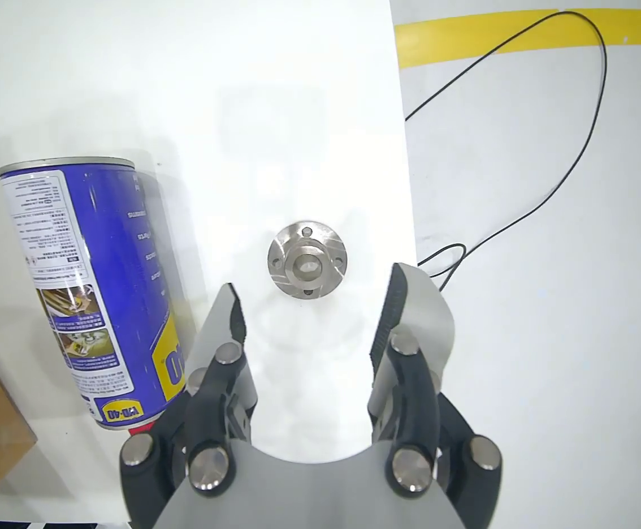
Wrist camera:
Query: Please estimate how far the table near (250, 56) lies from point (426, 132). (Unit: metres)
Result: Roughly 0.65 metres.
Query: In this picture, how far from the camera is point (128, 244)? (Unit: metres)
Result: 0.15 metres, roughly.
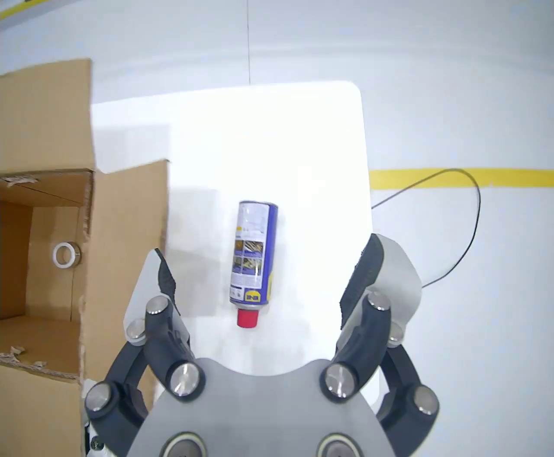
Query: Please estimate how far point (308, 71) lies from the blue spray can near (253, 259). (Unit: metres)
Result: Roughly 1.19 metres.
Query: In this picture, how far from the camera is the blue spray can near (253, 259)? (Unit: metres)
Result: 0.31 metres, roughly.
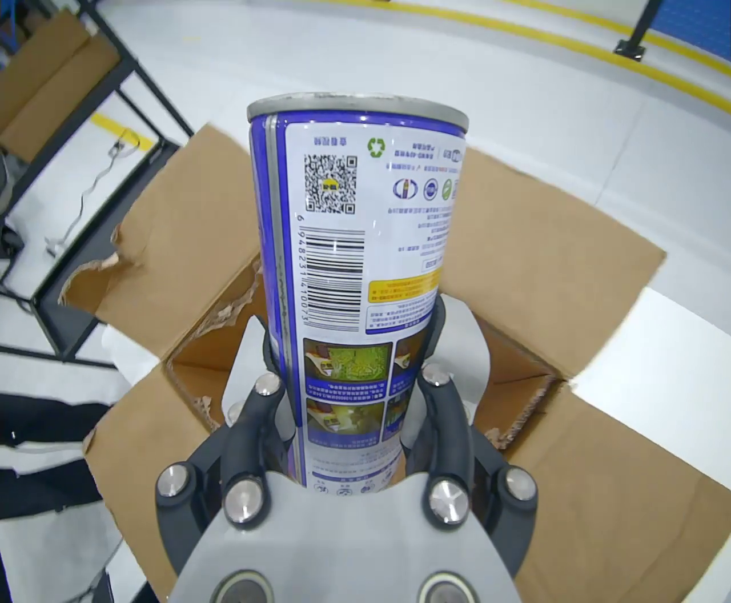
Query: Please estimate how far the box near (513, 257) lies from point (257, 284). (Unit: metres)
Result: Roughly 0.28 metres.
Query: In this picture, how far from the camera is point (290, 554)? (Unit: metres)
Result: 0.05 metres, roughly.
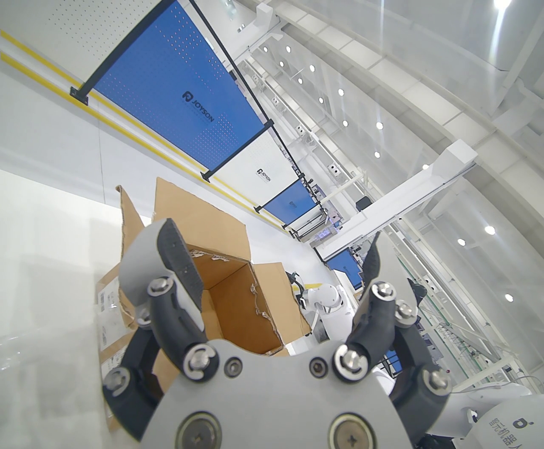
Query: Please estimate how far point (255, 215) lies from the printed label near (106, 305). (Unit: metres)
Result: Roughly 3.58 metres.
Query: In this picture, how far from the camera is the box near (238, 294)? (Unit: metres)
Result: 0.57 metres, roughly.
